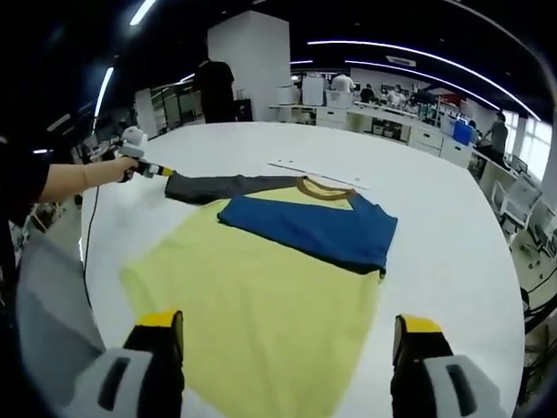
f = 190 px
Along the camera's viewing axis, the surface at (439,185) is 44.3 cm out.
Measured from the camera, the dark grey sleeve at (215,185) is 45.7 cm away.
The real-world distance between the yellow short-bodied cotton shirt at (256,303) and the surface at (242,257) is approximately 8.0 cm.
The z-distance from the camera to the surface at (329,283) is 22.5 cm.
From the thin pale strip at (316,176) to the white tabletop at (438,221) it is 31.7 cm.
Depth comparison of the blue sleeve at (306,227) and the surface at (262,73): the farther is the surface at (262,73).
